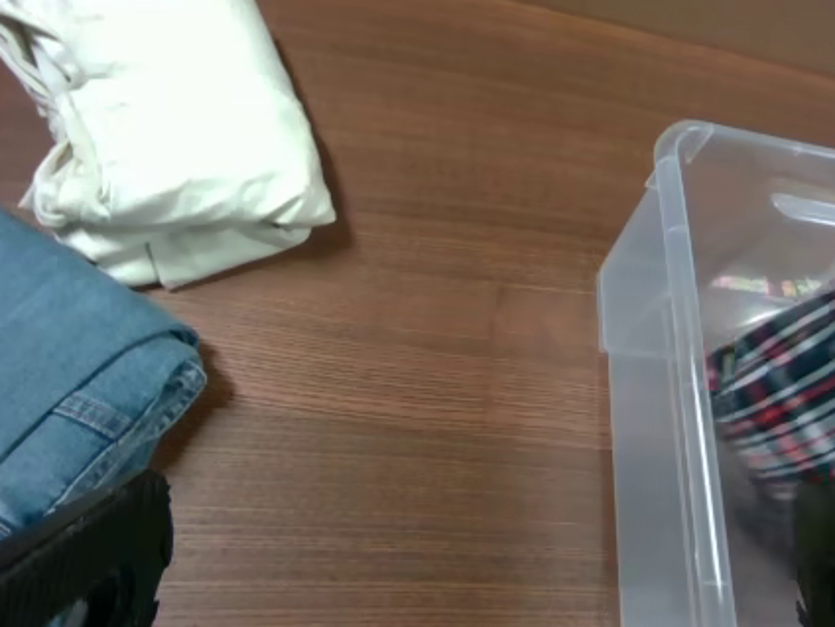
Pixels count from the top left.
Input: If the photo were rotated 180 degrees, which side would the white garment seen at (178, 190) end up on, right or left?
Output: right
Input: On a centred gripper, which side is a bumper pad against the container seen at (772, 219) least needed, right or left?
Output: left
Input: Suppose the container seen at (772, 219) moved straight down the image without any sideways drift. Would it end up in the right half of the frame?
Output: yes
